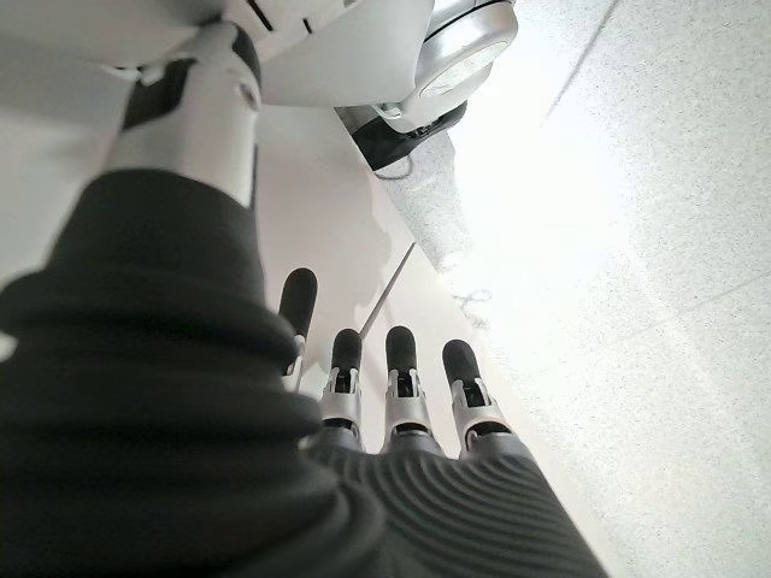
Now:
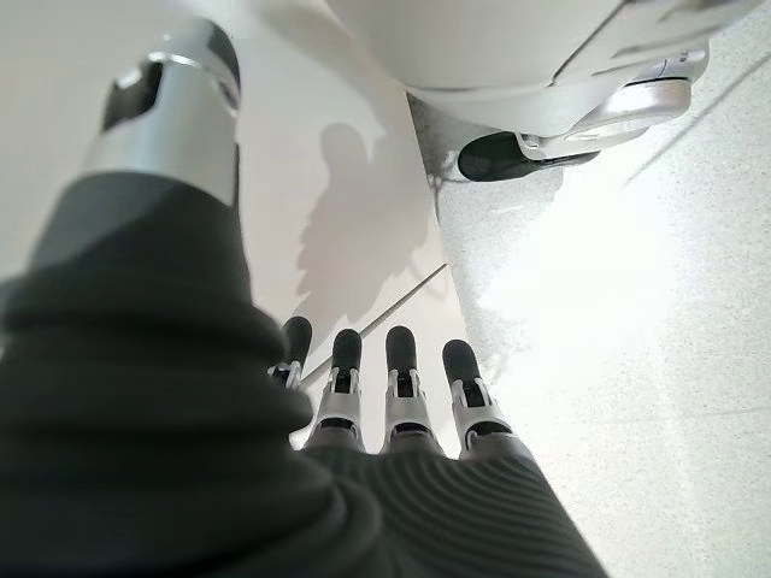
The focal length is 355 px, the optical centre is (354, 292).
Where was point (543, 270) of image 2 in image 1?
[507, 218]
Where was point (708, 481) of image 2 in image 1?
[722, 365]
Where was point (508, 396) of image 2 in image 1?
[513, 349]
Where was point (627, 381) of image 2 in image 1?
[617, 297]
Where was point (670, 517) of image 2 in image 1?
[698, 411]
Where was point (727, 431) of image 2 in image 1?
[724, 314]
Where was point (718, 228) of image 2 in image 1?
[655, 126]
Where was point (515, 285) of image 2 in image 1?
[484, 242]
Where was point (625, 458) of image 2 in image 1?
[639, 370]
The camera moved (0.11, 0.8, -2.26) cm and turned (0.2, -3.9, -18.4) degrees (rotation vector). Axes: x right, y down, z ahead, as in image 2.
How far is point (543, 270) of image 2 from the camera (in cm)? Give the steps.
In image 1: (507, 218)
Lens distortion: small
Without the rotation = (507, 218) rotated by (-0.2, 3.9, 18.4) degrees = (552, 275)
Disparity in x = 552 - 543 = 9 px, too small to triangulate
Estimated depth ~ 56.8 cm
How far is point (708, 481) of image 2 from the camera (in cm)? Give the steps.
In image 1: (722, 365)
Lens distortion: too large to triangulate
Estimated depth ~ 50.0 cm
